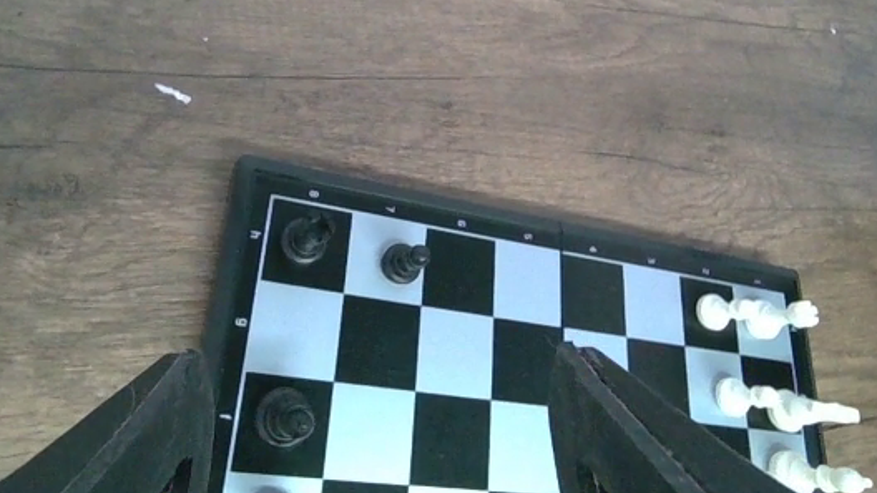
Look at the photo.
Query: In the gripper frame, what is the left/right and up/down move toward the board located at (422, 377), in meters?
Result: Right by 0.016 meters, then down by 0.108 meters
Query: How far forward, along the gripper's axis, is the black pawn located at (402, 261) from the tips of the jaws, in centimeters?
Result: 13.4 centimeters
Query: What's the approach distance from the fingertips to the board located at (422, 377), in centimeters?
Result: 11.4 centimeters
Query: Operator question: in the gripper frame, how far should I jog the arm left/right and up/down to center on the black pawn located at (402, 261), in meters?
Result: Right by 0.008 meters, then down by 0.069 meters
